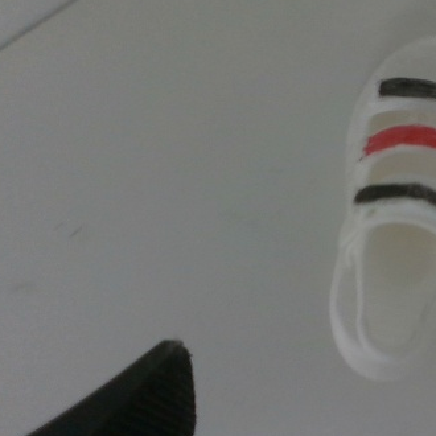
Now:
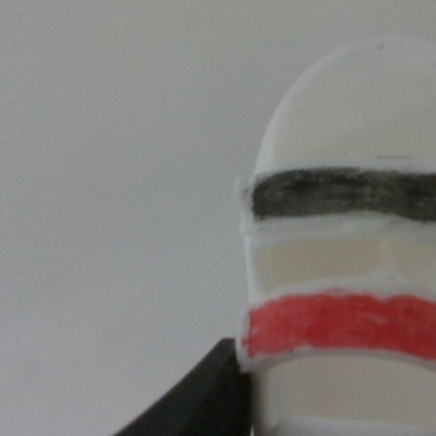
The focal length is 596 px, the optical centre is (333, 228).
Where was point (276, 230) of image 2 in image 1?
moved
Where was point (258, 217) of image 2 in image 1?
moved
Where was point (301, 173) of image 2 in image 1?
moved
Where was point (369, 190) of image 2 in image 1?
moved
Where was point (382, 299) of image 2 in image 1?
moved
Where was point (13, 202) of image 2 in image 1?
out of view
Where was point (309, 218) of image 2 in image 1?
moved
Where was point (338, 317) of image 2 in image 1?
moved
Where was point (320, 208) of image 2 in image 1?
moved
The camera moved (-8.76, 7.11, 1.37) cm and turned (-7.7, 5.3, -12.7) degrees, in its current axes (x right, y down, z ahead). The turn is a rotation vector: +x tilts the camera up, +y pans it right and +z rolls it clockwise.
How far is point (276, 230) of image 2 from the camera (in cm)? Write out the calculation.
In image 1: it moved, so can't triangulate
Depth: about 10.0 cm
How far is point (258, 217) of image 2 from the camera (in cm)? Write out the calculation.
In image 1: it moved, so can't triangulate
Depth: about 10.0 cm
